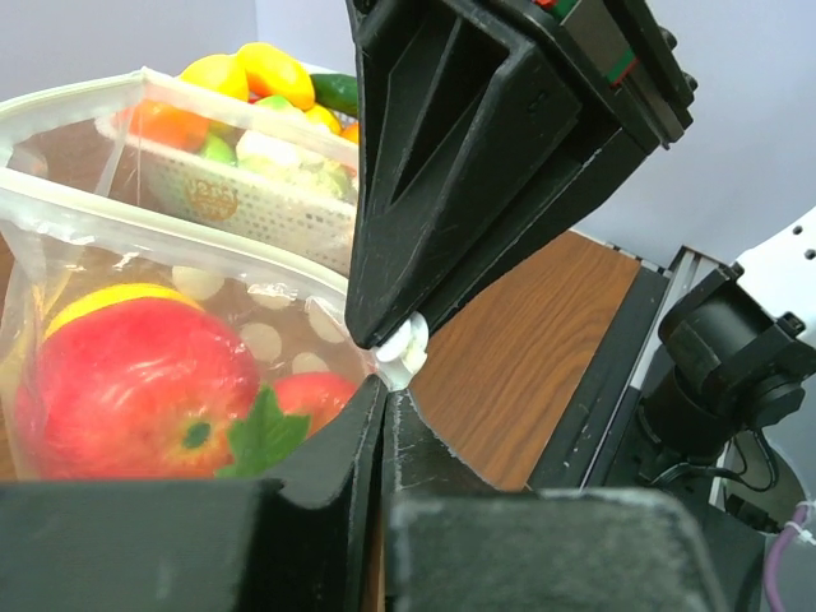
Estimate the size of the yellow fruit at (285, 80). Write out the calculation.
Real size ≈ 9.2 cm
Opposite edges: (237, 56), (314, 95)
Size in pixels = √((314 - 237)² + (95 - 56)²) = 86 px
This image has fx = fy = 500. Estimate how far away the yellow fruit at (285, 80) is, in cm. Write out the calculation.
Depth = focal length × real size / size in pixels = 500 × 9.2 / 86 = 53.5 cm
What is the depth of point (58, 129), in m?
0.181
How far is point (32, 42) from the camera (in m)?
0.563
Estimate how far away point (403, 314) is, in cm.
12.9
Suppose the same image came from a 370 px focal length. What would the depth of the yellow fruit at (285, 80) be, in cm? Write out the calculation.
Depth = focal length × real size / size in pixels = 370 × 9.2 / 86 = 39.6 cm
